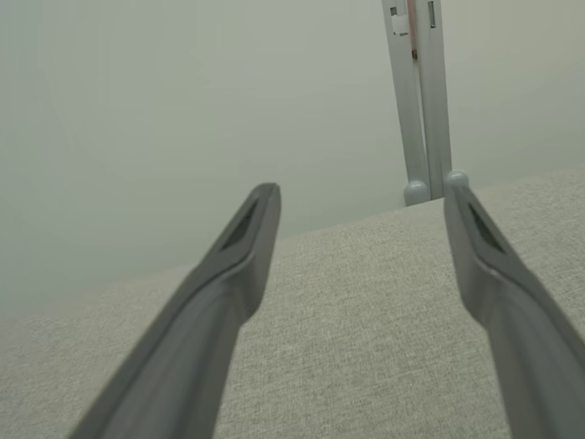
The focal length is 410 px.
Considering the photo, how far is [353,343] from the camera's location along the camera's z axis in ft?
0.716

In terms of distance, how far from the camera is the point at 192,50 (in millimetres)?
532

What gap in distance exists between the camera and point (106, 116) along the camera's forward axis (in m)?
0.570

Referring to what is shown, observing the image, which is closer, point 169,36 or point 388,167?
point 169,36

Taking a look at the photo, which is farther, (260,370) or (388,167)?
(388,167)

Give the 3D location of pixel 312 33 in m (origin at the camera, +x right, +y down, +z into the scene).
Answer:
(0.026, -0.246, 0.523)

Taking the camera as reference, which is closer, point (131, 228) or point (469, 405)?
point (469, 405)

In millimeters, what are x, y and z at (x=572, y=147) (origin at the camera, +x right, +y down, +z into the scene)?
(459, -116, 609)

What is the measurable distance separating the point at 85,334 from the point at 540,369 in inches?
11.83

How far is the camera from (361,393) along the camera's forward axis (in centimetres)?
19.2

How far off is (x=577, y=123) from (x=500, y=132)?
0.131 metres

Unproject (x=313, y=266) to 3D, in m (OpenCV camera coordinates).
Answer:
(0.015, 0.033, 0.294)

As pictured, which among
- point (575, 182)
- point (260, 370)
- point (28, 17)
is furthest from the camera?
point (28, 17)

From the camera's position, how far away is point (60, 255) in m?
0.673

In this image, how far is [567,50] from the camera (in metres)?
0.533

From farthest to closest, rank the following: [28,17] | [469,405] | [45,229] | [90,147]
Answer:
[45,229], [90,147], [28,17], [469,405]

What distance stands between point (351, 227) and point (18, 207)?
1.727 feet

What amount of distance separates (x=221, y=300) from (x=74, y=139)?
23.32 inches

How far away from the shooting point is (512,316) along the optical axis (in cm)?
7.1

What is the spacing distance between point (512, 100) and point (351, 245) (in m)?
0.440

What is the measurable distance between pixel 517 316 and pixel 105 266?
0.699m

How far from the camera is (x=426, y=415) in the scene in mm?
174

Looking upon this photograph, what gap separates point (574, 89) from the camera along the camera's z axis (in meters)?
0.563
